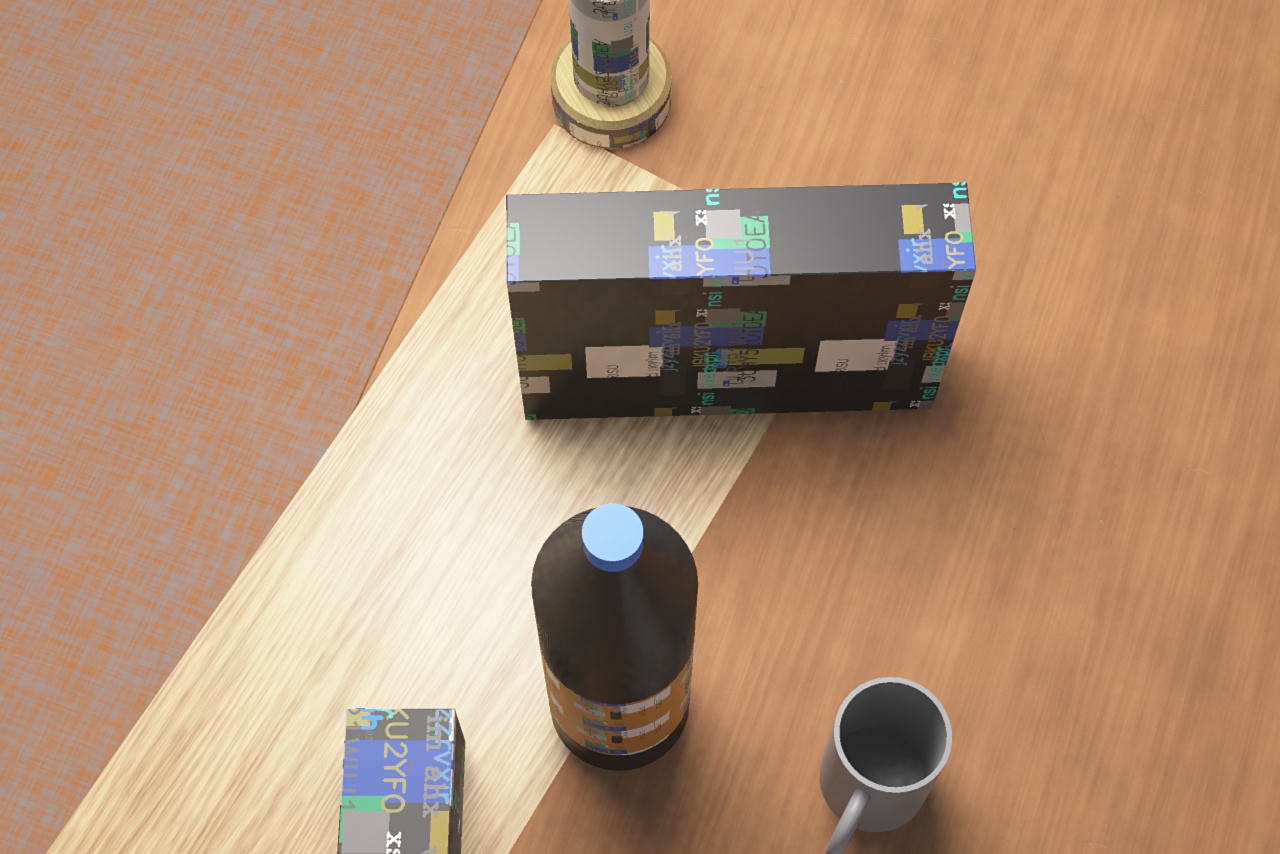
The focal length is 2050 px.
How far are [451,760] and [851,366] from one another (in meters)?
0.354

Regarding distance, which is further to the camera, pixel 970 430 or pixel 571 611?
pixel 970 430

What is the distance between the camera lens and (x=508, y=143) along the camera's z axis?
1453 millimetres

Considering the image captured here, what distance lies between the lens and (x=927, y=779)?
3.823ft

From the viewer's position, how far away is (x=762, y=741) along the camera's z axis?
1.284m

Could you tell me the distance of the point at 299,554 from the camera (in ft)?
4.370

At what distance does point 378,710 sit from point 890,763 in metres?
0.319

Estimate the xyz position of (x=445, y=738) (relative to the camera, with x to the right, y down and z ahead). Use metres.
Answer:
(-0.114, 0.183, 1.204)

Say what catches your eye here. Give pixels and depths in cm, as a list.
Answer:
- box [736, 298]: 121.1 cm

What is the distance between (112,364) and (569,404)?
1155 millimetres

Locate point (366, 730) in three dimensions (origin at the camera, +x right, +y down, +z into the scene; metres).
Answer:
(-0.161, 0.178, 1.206)

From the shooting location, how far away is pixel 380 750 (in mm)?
1201

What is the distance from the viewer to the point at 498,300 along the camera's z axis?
1.404 m

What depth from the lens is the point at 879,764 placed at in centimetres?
127.4

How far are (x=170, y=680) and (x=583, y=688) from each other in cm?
32.3

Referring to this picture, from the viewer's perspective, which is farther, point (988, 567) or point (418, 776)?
point (988, 567)

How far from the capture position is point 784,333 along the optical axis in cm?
125.6

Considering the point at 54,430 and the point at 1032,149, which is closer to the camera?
the point at 1032,149
